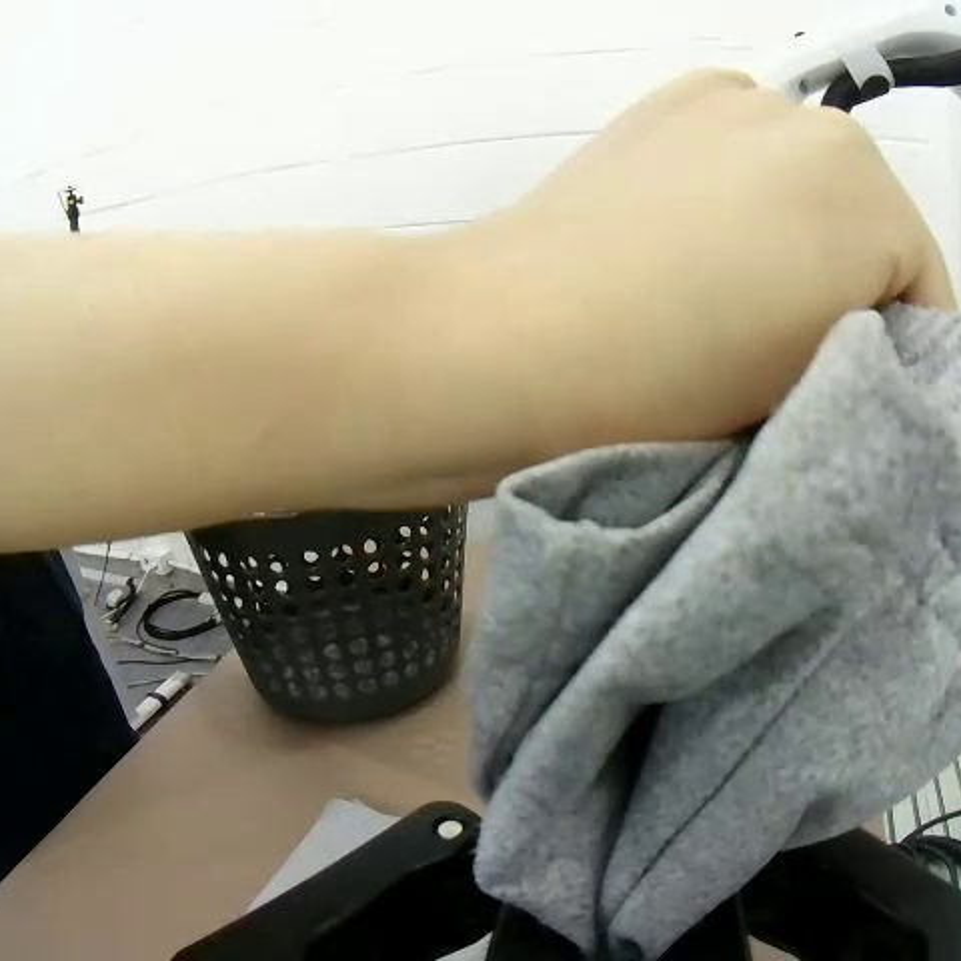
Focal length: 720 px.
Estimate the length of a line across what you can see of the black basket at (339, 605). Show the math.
True size ≈ 19.1 cm
Edge pixels: (224, 622), (458, 612)
Apparent size = sqrt((458 - 224)^2 + (622 - 612)^2) = 234 px
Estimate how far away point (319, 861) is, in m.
0.433
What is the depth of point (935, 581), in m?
0.069
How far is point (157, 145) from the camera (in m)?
1.770
